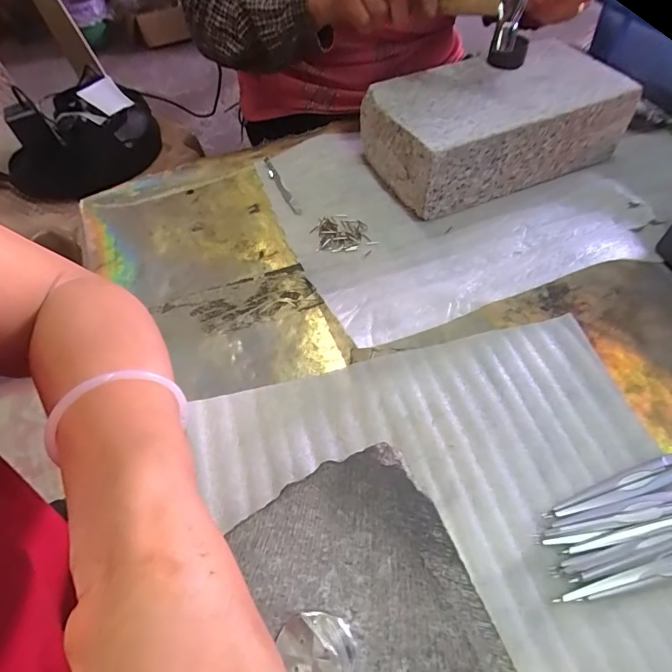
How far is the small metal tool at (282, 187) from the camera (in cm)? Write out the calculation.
Edge pixels: (263, 158), (298, 215)
Real span across the view ~ 7.3 cm
Apparent span = sqrt((298 - 263)**2 + (215 - 158)**2) = 67 px
Focal length ~ 430 px
Depth = focal length * real span / apparent span = 430 * 7.3 / 67 = 46.9 cm
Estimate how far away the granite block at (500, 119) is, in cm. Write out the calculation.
Edge pixels: (369, 165), (632, 79)
Real span across the view ~ 29.5 cm
Apparent span = sqrt((632 - 369)**2 + (165 - 79)**2) = 277 px
Depth = focal length * real span / apparent span = 430 * 29.5 / 277 = 45.8 cm
